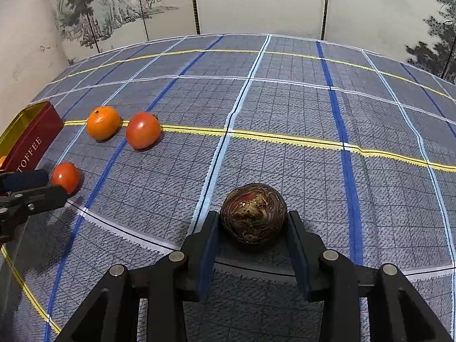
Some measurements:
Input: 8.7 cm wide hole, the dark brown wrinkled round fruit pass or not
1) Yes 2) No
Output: 1
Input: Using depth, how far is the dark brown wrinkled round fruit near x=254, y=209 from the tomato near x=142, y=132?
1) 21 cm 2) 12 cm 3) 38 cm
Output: 2
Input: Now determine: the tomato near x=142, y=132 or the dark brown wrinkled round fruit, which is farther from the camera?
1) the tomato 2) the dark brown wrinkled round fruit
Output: 1
